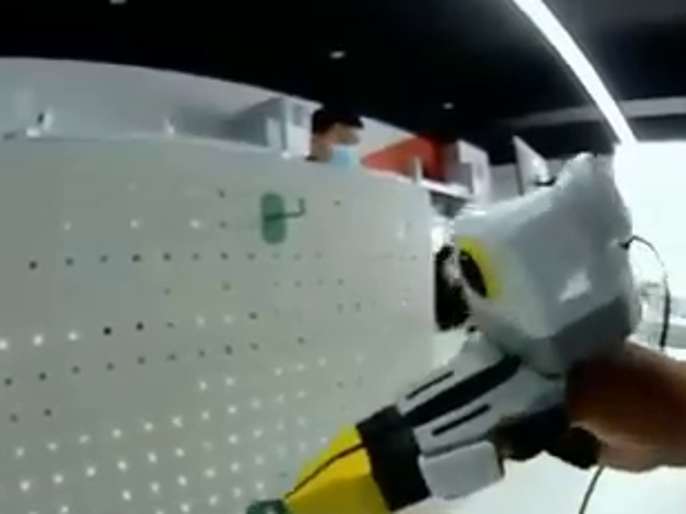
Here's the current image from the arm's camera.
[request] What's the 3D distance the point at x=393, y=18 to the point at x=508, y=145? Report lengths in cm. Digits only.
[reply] 260.3
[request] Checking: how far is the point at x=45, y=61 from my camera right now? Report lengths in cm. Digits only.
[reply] 239.6
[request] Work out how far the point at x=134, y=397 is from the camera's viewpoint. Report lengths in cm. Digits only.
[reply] 31.3
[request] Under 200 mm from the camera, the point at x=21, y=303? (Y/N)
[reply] N.
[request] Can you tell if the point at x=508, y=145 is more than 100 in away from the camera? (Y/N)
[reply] Y.
